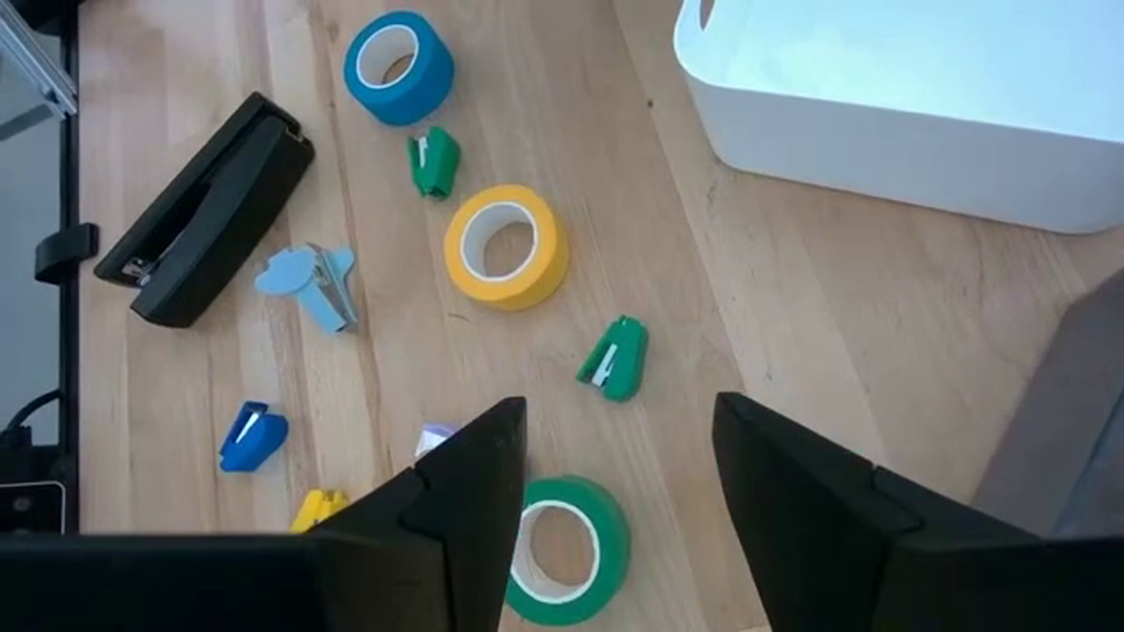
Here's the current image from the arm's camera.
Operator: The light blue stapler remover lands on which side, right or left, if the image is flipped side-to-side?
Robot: Right.
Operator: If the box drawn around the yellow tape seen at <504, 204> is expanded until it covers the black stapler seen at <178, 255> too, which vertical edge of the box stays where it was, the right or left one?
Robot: Right.
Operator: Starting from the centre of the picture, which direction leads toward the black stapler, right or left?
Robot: Left.
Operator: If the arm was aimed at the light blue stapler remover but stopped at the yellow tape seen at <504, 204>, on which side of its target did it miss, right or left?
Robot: Right.
